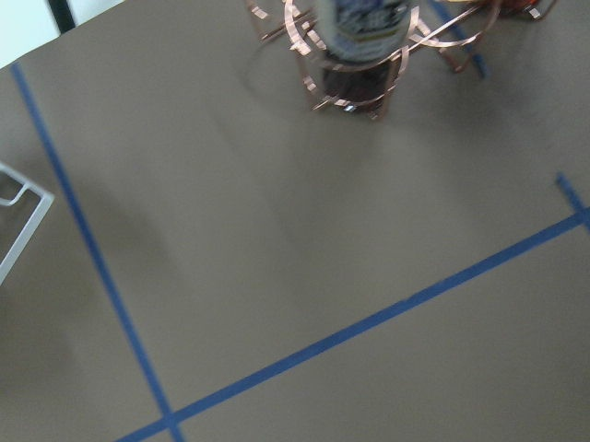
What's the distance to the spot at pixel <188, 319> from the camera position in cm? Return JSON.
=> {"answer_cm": 39.1}
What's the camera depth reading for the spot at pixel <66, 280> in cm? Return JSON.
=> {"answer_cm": 40.8}
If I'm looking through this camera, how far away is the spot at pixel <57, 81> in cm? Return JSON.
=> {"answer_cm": 43.0}
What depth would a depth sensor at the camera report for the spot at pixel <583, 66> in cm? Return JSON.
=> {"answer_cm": 36.8}
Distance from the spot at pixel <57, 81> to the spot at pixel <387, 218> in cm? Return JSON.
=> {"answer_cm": 35.3}
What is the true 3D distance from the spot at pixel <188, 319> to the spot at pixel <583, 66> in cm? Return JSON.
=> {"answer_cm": 41.3}
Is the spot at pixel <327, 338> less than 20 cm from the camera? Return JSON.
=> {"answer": false}
